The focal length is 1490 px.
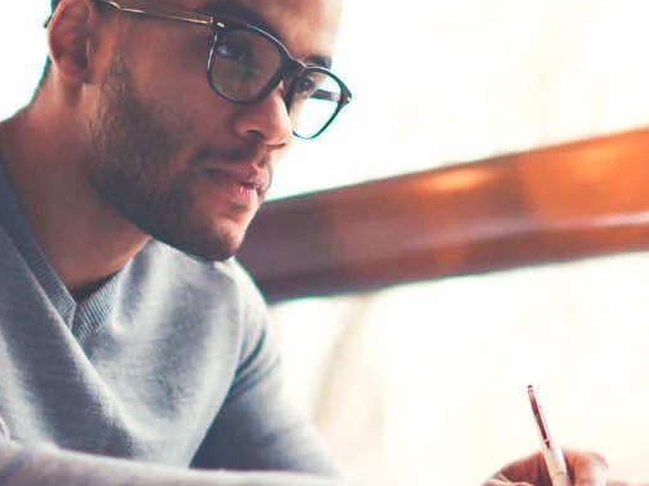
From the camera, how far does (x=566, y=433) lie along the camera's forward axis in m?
1.76

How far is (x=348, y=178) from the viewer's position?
1.97 m

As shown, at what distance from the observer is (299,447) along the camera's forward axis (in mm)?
1663

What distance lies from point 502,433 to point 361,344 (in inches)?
9.1

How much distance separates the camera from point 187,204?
1471mm

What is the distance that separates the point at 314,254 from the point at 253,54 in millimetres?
613

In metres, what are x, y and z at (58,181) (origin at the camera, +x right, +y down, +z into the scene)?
(-0.26, -0.06, 1.46)

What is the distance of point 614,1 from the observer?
176 centimetres

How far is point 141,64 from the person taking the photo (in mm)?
1452

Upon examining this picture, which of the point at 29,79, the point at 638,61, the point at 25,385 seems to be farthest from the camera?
the point at 29,79

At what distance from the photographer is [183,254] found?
65.1 inches

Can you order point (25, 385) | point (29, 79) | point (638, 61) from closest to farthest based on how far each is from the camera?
1. point (25, 385)
2. point (638, 61)
3. point (29, 79)

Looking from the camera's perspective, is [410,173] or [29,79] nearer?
[410,173]

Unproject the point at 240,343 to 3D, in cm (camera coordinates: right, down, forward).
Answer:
(-9, 11, 166)

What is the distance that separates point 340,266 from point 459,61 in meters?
0.30

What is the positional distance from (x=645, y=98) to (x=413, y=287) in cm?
39

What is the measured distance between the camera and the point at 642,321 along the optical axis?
170 cm

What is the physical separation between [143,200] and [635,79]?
62cm

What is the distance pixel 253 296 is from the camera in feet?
5.69

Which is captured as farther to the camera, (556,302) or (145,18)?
(556,302)

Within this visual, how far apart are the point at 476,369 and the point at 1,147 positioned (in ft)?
2.16

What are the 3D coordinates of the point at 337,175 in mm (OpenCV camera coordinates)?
(17, -90, 1987)
